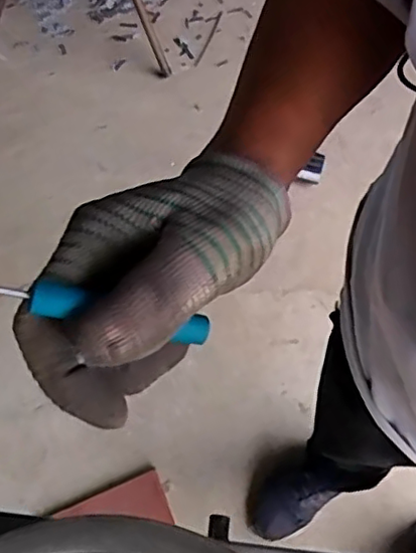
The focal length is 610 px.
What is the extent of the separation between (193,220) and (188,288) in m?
0.030

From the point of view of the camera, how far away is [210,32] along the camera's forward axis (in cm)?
178.4

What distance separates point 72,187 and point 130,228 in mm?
1416

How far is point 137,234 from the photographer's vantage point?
0.240 m

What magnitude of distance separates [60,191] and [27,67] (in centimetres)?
42.9

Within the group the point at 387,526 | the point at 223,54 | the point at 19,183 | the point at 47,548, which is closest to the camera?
the point at 47,548

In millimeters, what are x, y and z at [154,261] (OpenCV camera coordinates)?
(-19, -6, 224)

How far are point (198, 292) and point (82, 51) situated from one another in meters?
1.700

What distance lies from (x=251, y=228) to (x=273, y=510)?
1.051 meters

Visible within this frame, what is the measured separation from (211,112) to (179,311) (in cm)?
154.6

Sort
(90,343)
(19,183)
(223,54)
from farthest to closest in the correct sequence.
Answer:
(223,54)
(19,183)
(90,343)

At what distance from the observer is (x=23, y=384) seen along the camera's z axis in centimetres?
135.5

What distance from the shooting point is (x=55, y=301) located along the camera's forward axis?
0.226 meters

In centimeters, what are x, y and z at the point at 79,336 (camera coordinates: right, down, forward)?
(-4.4, 2.0, 21.7)

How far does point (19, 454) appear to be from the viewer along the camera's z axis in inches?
52.06

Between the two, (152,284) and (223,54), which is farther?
(223,54)

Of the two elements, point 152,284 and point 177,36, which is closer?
point 152,284

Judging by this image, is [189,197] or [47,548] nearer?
[189,197]

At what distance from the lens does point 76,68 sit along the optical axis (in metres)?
1.713

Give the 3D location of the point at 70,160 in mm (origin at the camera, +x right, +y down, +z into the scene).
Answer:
(-370, -314, 1622)

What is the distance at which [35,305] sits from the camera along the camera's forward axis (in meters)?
0.225

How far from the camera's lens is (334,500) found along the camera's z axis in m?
1.229

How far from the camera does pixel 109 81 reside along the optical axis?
170.3 cm
